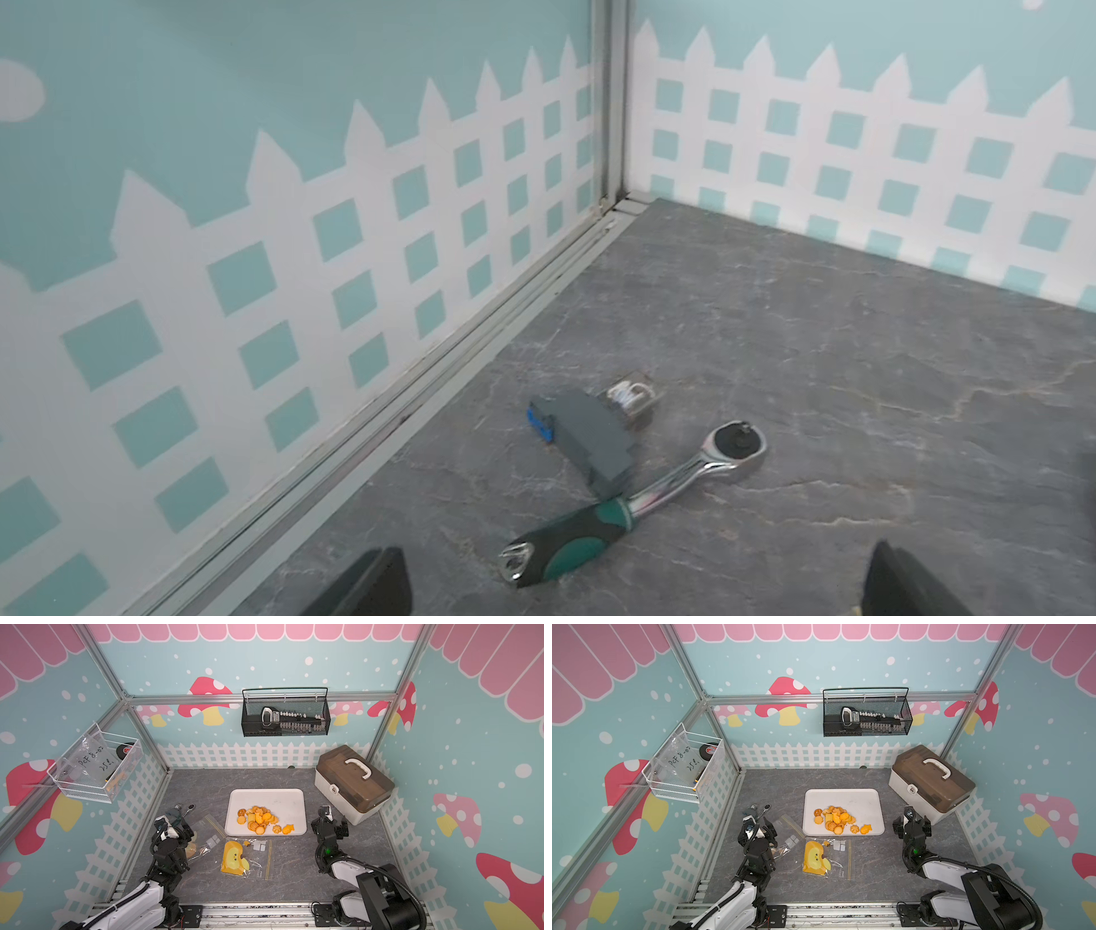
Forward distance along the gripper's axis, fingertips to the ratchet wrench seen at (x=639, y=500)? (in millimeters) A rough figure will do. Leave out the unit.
138

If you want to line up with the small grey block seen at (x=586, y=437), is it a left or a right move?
left

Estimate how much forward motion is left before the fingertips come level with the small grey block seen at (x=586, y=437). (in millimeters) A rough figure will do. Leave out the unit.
164

